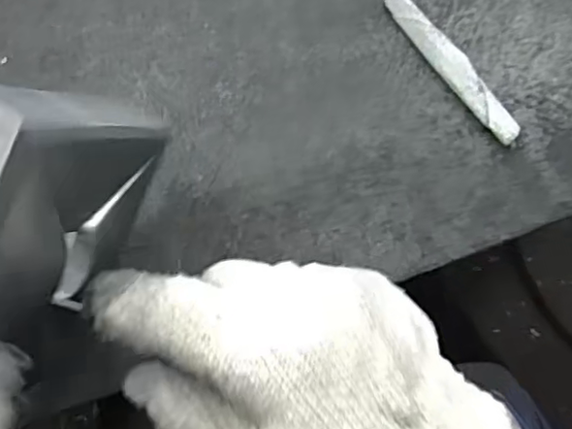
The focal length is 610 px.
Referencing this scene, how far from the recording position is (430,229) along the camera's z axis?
14.20 inches

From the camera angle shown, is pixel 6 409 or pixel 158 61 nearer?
pixel 6 409

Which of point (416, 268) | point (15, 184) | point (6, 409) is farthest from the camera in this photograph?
point (416, 268)

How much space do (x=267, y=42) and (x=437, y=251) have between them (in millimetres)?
165

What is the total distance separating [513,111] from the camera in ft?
1.248

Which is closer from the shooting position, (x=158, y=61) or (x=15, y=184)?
(x=15, y=184)

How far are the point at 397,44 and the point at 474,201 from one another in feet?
0.361

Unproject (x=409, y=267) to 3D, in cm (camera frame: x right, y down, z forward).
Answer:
(7.0, 2.8, 35.9)

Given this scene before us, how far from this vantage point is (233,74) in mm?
374

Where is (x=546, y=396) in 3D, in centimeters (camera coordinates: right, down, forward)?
(47.2, 32.0, 119.3)

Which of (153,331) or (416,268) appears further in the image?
(416,268)

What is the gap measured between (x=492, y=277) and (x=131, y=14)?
974 millimetres

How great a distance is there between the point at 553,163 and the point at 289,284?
0.218 m

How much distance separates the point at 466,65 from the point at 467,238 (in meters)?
0.105

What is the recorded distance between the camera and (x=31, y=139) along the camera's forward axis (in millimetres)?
188

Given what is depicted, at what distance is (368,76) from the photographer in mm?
381

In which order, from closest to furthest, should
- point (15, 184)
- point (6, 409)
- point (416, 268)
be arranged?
1. point (15, 184)
2. point (6, 409)
3. point (416, 268)

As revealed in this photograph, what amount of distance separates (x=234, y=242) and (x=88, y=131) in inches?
6.00

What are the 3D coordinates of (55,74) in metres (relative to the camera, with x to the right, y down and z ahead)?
(-0.149, -0.091, 0.380)

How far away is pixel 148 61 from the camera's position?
381 millimetres

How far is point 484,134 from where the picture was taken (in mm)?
377

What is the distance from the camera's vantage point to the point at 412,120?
379 mm

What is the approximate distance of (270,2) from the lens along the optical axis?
0.389 m
